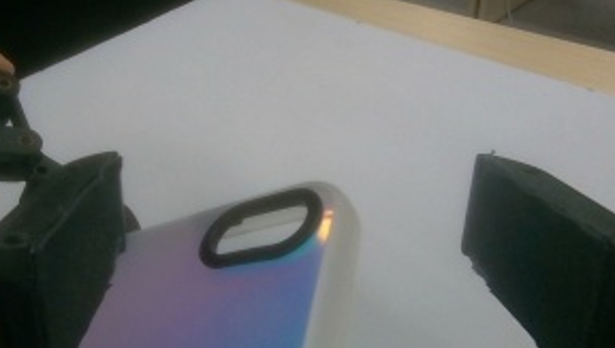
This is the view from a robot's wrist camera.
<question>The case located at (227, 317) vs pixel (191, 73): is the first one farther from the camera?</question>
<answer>nope</answer>
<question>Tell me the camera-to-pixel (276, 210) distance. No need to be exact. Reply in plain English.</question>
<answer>Estimated at 10 centimeters.</answer>
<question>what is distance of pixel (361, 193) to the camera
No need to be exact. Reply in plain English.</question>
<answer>It's about 28 centimeters away.</answer>
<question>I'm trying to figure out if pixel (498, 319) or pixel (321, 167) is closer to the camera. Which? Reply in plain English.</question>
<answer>It looks like pixel (498, 319) is nearer.</answer>
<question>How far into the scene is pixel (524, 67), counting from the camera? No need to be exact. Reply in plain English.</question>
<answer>39 centimeters or so.</answer>
